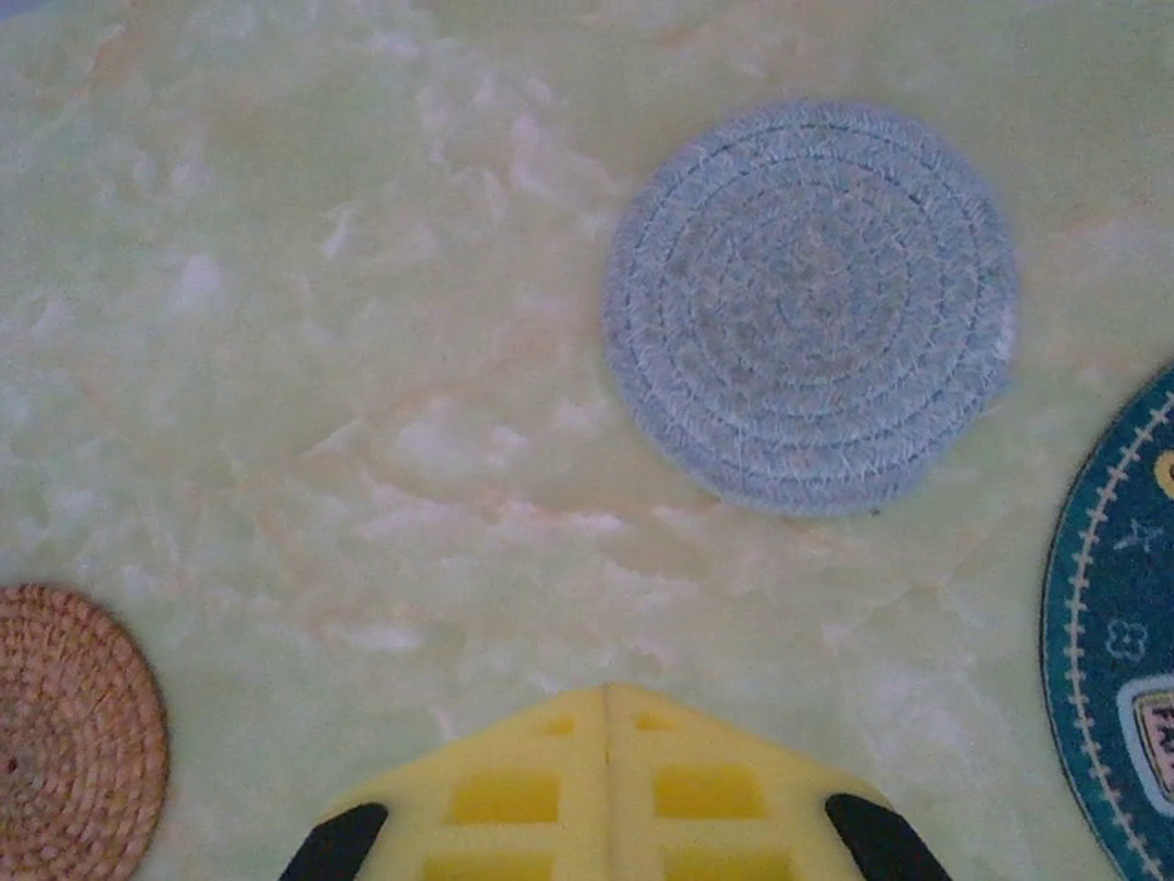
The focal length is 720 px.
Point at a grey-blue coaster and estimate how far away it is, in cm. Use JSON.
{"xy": [813, 285], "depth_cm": 18.5}
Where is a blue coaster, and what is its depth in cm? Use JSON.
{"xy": [1107, 632], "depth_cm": 16.7}
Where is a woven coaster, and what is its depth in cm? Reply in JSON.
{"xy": [83, 733], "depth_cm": 21.9}
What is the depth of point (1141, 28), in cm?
17.9
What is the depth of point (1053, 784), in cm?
16.9
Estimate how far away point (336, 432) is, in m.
0.215
